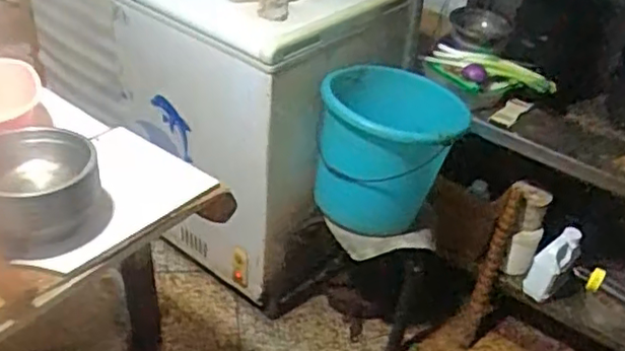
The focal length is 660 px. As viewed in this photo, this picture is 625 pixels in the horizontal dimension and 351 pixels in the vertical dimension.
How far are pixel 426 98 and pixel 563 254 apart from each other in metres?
0.581

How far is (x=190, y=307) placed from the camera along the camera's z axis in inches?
75.28

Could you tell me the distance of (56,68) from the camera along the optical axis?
2.128 metres

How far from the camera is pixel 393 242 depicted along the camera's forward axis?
1626 mm

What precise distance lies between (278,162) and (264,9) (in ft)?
1.290

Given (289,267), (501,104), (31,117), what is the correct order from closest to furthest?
1. (31,117)
2. (501,104)
3. (289,267)

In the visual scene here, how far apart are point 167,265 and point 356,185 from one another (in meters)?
0.713

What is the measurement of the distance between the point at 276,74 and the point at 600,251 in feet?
3.105

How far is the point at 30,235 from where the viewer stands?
1.060 meters

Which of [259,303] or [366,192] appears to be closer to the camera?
[366,192]

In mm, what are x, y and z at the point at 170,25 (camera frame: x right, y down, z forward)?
(-352, -372, 1654)

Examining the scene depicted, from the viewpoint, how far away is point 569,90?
1696 mm

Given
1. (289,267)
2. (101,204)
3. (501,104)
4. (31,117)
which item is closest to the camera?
(101,204)

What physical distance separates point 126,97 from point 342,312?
0.863 m

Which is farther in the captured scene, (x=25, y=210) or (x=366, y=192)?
(x=366, y=192)

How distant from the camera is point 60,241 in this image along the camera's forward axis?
106.2 centimetres

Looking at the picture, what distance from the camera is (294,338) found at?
184.9cm

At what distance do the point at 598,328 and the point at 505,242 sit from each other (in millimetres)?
319

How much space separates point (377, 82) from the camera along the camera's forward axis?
5.081 ft

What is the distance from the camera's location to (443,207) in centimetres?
181.9

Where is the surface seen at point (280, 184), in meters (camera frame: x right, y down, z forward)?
(-0.086, 0.023, 1.786)

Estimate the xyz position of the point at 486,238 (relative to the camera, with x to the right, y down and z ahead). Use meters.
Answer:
(0.481, 0.175, 1.836)

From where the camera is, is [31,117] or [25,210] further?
[31,117]
